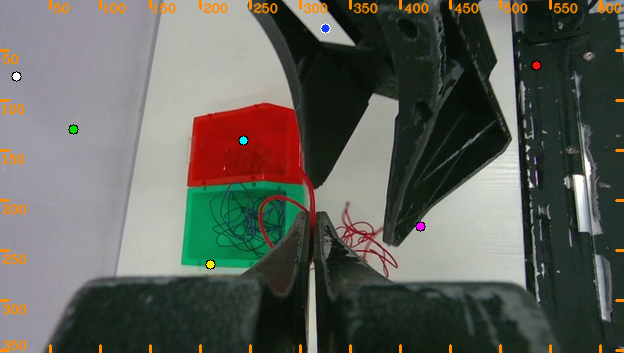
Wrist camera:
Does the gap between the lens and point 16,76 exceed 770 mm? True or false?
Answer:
False.
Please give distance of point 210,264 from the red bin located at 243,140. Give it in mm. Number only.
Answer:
227
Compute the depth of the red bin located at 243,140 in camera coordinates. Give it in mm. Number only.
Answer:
576
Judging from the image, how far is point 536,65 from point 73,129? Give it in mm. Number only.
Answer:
768
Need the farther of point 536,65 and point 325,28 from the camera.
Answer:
point 325,28
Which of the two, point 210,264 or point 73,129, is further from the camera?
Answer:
point 73,129
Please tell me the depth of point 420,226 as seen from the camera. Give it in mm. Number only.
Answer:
444
